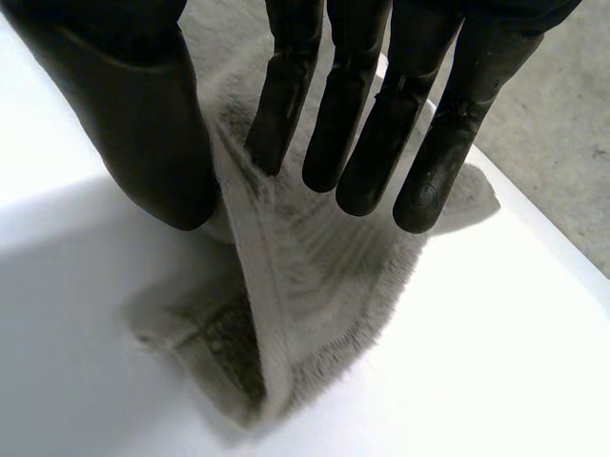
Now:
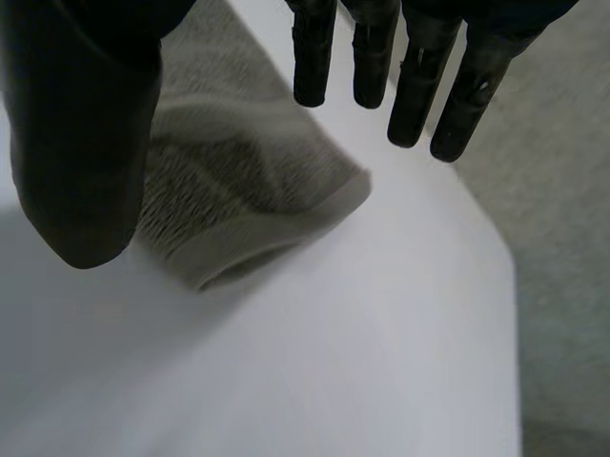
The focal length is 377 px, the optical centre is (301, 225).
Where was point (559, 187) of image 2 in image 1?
out of view
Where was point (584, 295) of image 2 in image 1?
out of view
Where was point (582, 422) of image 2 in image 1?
out of view
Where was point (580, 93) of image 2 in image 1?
out of view
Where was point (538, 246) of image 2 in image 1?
out of view
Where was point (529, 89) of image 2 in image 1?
out of view
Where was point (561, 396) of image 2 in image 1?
out of view
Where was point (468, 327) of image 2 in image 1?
out of view
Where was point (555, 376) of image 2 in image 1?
out of view
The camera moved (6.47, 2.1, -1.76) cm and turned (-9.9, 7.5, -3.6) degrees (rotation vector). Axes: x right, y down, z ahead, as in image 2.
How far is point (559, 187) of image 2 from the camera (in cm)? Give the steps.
Match in image 1: out of view, so can't triangulate
Estimated depth ~ 57.5 cm
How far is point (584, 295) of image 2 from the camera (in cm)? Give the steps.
Match in image 1: out of view, so can't triangulate
Estimated depth ~ 62.2 cm
